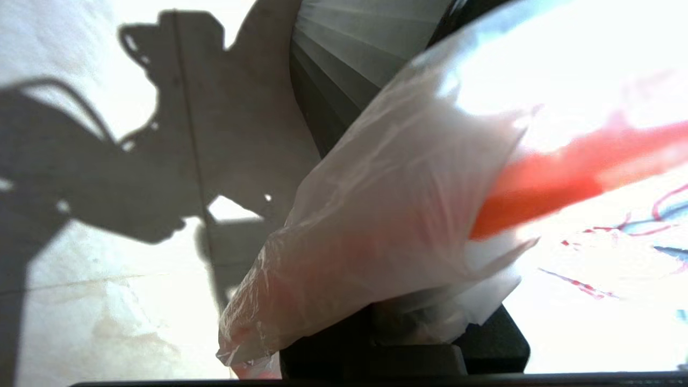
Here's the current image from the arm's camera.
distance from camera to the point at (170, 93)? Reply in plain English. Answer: In this image, the depth of the point at (170, 93) is roughly 32.4 centimetres.
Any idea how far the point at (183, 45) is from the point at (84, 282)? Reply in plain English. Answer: Straight-line distance, the point at (183, 45) to the point at (84, 282): 26.6 centimetres.
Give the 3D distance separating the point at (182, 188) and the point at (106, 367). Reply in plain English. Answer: The point at (182, 188) and the point at (106, 367) are 24.0 centimetres apart.
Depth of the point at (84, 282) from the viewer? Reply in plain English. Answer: The point at (84, 282) lies at roughly 36.4 centimetres from the camera.
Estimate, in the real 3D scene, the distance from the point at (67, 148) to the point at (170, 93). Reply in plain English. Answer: In the real scene, the point at (67, 148) and the point at (170, 93) are separated by 10.6 centimetres, point to point.
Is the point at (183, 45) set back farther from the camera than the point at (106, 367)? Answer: No.
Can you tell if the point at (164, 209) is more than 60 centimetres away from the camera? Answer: No.
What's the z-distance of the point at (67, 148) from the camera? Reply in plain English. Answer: The depth of the point at (67, 148) is 31.8 centimetres.
